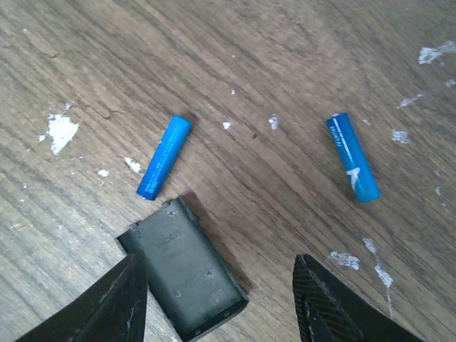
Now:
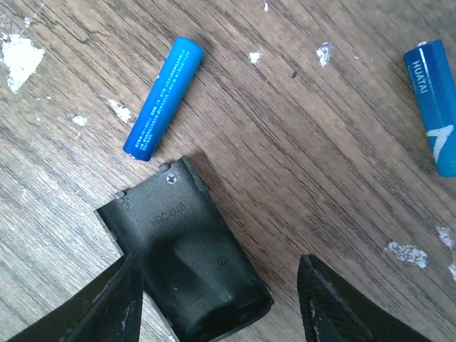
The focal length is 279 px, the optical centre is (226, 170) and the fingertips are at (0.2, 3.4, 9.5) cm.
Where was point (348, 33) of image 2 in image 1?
[289, 107]
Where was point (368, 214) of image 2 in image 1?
[313, 232]
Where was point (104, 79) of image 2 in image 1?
[121, 143]
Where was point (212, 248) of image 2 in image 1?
[202, 263]
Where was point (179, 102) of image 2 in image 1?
[176, 158]
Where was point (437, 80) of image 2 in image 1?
[347, 138]
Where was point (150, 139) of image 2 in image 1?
[156, 185]
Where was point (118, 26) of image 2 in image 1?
[131, 107]
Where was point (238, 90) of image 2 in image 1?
[216, 147]
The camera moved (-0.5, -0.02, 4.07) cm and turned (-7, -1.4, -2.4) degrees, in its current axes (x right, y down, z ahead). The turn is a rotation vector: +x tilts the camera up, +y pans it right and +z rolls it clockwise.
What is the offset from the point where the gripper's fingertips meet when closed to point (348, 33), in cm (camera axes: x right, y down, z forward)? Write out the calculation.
Same point in image 1: (289, 107)
Lens distortion: small
Corrected for the turn = (289, 107) rotated by (7, 1.4, 2.4) degrees = (302, 72)
Disparity in x = 302 − 348 = -46 px
Pixels from centre = 302 − 226 = 76 px
Depth = (focal length × move right − pixels from centre × move ahead) / disparity = (279 × (-0.5) − 76 × 4.07) / (-46) = (-139.5 − 309.32) / (-46) = -448.82 / (-46) = 9.8 cm
Right of the camera = (x − centre x) × depth / focal length = (348 − 226) × 9.8 / 279 = 4.3 cm
Down from the camera = (y − centre y) × depth / focal length = (33 − 170) × 9.8 / 279 = -4.8 cm
From the fingertips = (right, down, depth) − fingertips = (4.3, -4.8, 9.8) − (0.2, 3.4, 9.5) = (4.1, -8.2, 0.3) cm
Between the fingers? no
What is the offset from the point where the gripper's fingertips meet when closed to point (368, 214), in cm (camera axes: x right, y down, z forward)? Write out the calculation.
Same point in image 1: (313, 232)
Lens distortion: small
Corrected for the turn = (313, 232) rotated by (7, 1.4, 2.4) degrees = (317, 201)
Disparity in x = 317 − 368 = -51 px
Pixels from centre = 317 − 226 = 91 px
Depth = (focal length × move right − pixels from centre × move ahead) / disparity = (279 × (-0.5) − 91 × 4.07) / (-51) = (-139.5 − 370.37) / (-51) = -509.87 / (-51) = 10.0 cm
Right of the camera = (x − centre x) × depth / focal length = (368 − 226) × 10.0 / 279 = 5.1 cm
Down from the camera = (y − centre y) × depth / focal length = (214 − 170) × 10.0 / 279 = 1.6 cm
From the fingertips = (right, down, depth) − fingertips = (5.1, 1.6, 10.0) − (0.2, 3.4, 9.5) = (4.9, -1.8, 0.5) cm
Between the fingers? maybe
